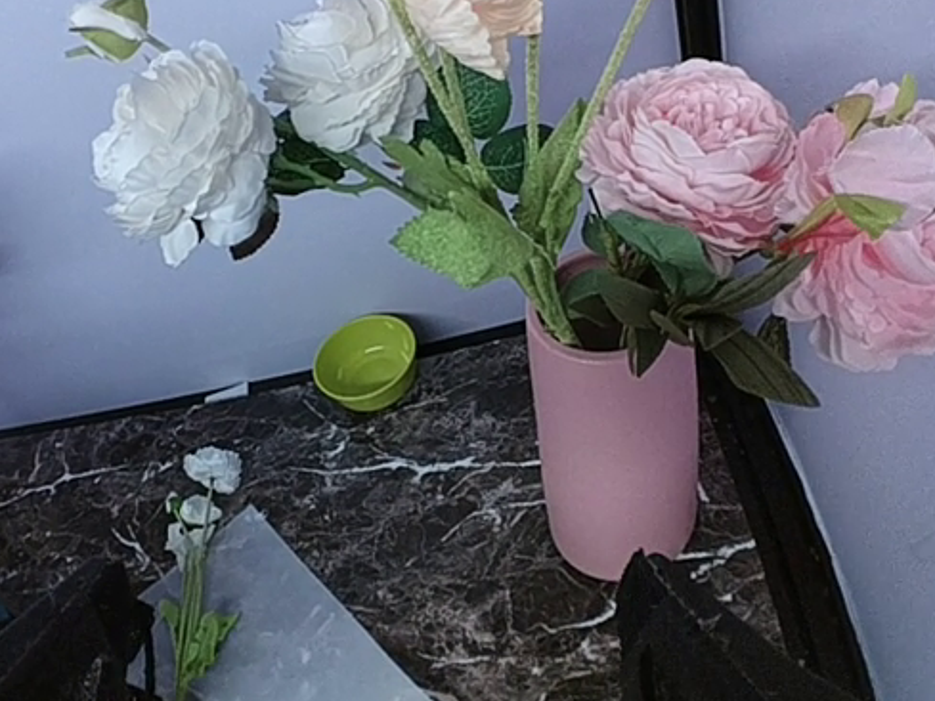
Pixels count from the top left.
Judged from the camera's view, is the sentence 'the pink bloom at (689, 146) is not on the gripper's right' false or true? False.
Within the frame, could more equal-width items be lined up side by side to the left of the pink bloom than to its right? Yes.
